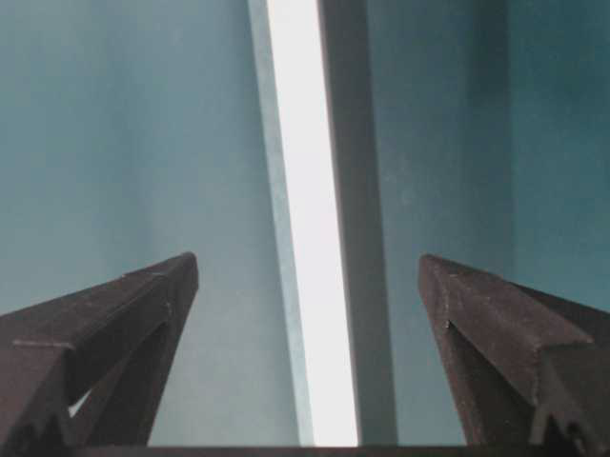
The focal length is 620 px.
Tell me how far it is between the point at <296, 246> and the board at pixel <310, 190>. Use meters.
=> 0.021 m
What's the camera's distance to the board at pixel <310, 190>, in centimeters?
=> 22.6 cm
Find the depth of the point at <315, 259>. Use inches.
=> 9.1 in
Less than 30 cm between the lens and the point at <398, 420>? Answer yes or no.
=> yes
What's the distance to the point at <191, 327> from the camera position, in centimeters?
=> 24.5 cm
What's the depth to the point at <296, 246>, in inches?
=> 9.1 in
